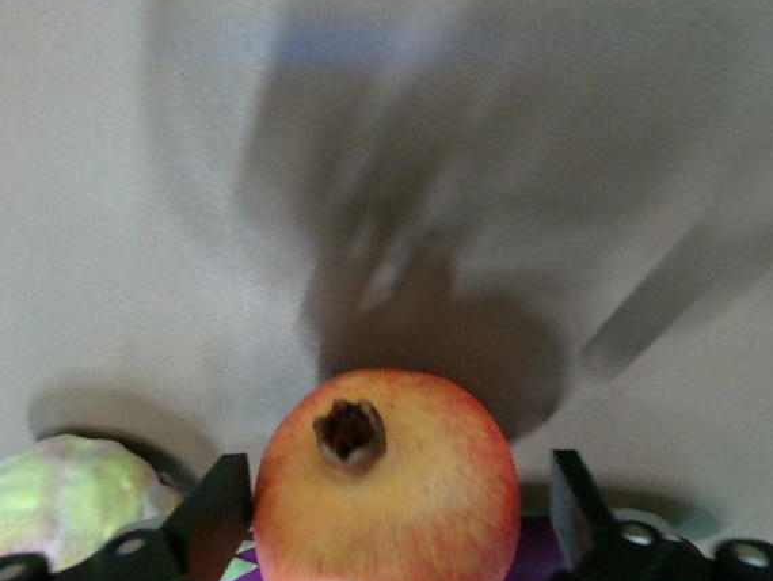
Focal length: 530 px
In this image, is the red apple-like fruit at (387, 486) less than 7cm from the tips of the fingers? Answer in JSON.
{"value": true}
